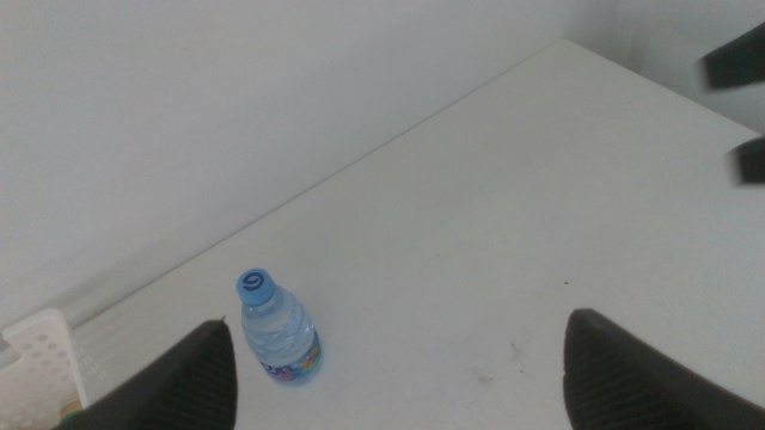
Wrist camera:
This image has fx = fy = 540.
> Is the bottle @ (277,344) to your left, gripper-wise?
yes
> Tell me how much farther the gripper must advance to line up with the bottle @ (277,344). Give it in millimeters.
about 339mm
